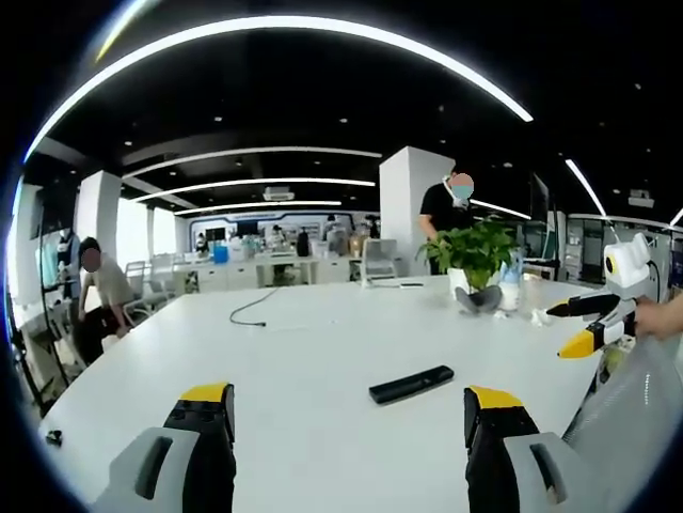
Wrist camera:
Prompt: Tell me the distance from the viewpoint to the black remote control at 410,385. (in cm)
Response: Estimated at 31.8 cm.

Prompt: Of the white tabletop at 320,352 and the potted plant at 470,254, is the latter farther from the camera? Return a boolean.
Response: true

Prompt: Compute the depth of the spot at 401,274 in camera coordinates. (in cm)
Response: 292.7 cm.

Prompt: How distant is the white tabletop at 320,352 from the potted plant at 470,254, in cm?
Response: 56.8 cm

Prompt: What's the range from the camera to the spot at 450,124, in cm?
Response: Depth: 211.1 cm.

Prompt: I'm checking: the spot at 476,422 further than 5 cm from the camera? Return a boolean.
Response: true

